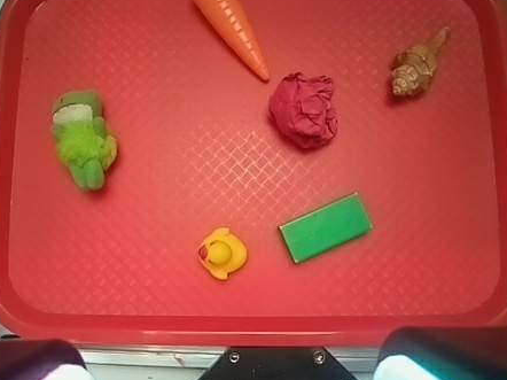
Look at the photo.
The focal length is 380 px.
depth from camera for the yellow rubber duck
Measure in cm. Digits only.

27.8

What width must the gripper clear to close on the crinkled dark-red ball? Measure in cm. Digits only.

4.9

How far is the shell from where the picture was taken? Measure in cm. Digits only.

27.3

Where in the image can you see a green plush frog?

83,137

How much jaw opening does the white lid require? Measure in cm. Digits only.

Not in view.

